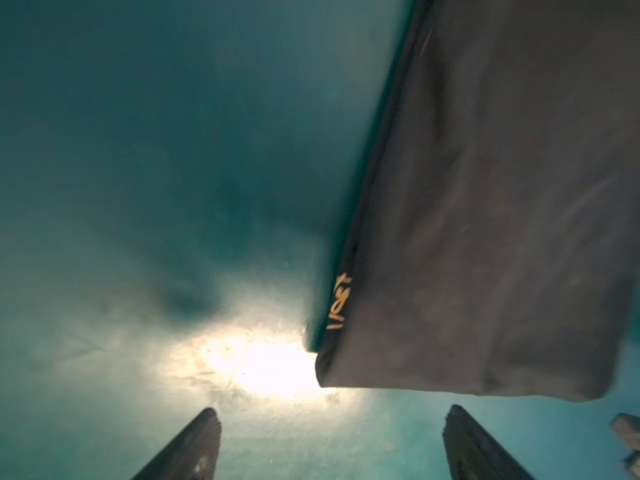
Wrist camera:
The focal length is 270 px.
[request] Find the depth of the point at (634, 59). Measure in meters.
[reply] 0.146 meters
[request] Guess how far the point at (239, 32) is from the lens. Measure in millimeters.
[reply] 108 millimeters
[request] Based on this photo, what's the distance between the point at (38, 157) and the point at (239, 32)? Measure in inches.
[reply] 3.3 inches
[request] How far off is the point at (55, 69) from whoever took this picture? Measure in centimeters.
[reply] 9.7 centimeters
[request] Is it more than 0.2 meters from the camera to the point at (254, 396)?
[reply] no
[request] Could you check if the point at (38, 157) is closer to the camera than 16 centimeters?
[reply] yes
